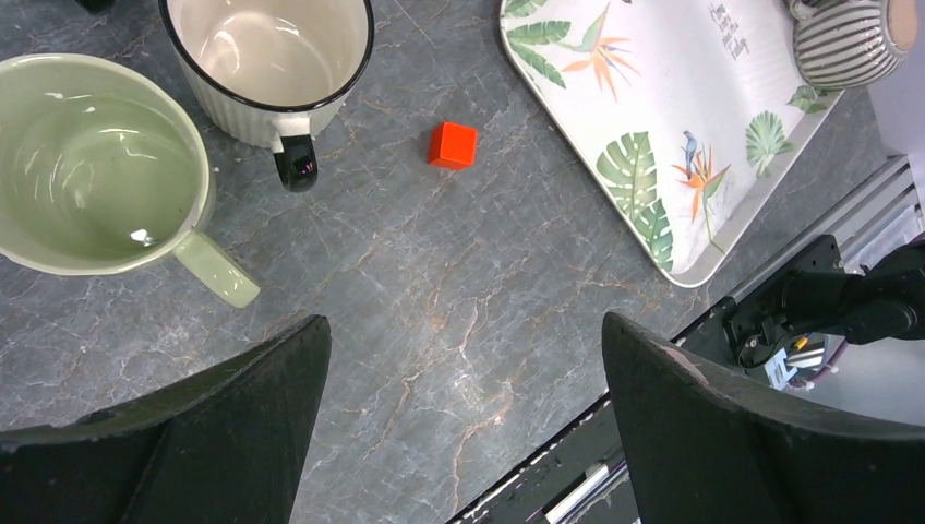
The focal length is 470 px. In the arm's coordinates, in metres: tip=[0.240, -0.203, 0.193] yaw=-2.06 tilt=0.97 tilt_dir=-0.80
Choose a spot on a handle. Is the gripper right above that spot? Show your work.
Handle: pixel (206, 261)
Spot straight below the gripper: (354, 297)
Offset right in the image ~ -0.082 m
Offset up in the image ~ 0.021 m
Image right, in the arm's axes = (cos(yaw), sin(yaw)) = (cos(-2.06), sin(-2.06)) = (-0.470, -0.883)
Image up, in the arm's axes = (-sin(yaw), cos(yaw)) = (0.883, -0.470)
Move = offset right * image right + offset up * image up = -0.082 * (-0.470, -0.883) + 0.021 * (0.883, -0.470) = (0.057, 0.063) m
New position = tip + move = (0.240, -0.203) + (0.057, 0.063) = (0.297, -0.140) m
Distance to move = sqrt(0.057**2 + 0.063**2) = 0.085 m
Lined up (within 0.02 m)? 0.085 >= 0.02, so no
